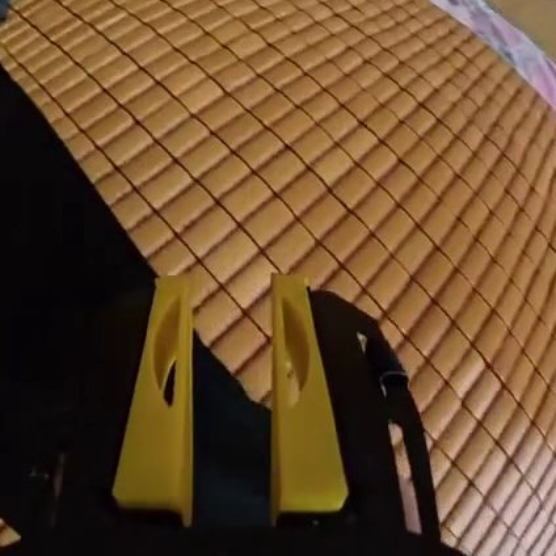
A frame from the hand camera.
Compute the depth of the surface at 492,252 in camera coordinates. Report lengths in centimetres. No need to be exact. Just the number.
27
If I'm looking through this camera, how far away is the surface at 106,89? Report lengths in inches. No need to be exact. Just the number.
9
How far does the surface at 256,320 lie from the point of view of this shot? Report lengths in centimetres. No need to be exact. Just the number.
21
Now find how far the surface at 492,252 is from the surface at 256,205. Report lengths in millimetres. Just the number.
192
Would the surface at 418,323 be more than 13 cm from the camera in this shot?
yes
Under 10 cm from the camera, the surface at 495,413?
no
